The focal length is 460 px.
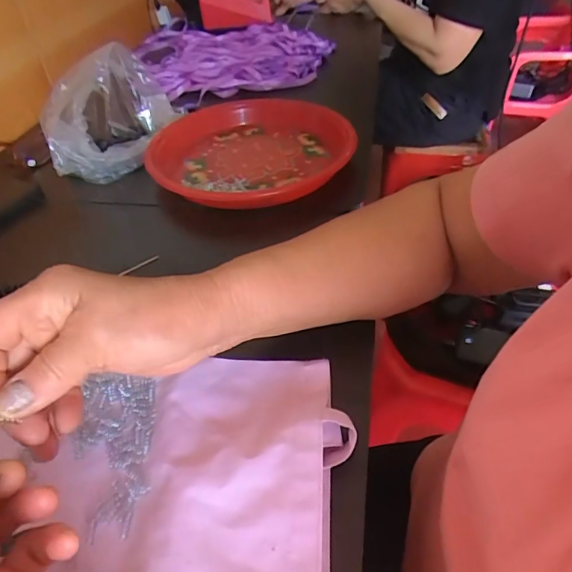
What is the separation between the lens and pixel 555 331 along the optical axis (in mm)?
230

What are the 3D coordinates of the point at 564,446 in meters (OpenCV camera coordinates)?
(0.124, 0.072, 0.204)

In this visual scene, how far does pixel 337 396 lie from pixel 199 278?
0.124 metres

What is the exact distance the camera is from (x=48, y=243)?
0.522m

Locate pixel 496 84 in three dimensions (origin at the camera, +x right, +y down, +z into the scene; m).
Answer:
(0.476, -0.454, 1.039)

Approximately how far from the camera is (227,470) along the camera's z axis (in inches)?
10.12

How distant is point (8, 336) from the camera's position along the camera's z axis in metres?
0.229

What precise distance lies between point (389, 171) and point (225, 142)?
0.695 m

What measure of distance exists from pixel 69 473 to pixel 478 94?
107.9 centimetres

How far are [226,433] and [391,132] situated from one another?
1.055m

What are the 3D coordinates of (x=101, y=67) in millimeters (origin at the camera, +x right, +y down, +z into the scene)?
(-210, -250, 529)

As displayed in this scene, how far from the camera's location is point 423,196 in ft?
1.172

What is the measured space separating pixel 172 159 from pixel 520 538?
0.489m

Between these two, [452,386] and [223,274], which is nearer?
[223,274]

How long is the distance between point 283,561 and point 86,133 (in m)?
0.478

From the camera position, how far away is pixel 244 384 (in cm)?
31.7

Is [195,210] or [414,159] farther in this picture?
[414,159]

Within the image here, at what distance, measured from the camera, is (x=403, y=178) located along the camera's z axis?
3.995 feet

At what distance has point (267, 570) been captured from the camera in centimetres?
22.1

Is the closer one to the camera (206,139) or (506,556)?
(506,556)

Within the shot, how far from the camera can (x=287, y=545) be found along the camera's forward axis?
22.8 centimetres

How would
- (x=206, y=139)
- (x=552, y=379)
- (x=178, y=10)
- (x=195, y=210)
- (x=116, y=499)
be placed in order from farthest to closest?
(x=178, y=10), (x=206, y=139), (x=195, y=210), (x=116, y=499), (x=552, y=379)

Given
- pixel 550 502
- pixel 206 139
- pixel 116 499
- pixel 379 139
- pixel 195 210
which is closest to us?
pixel 550 502
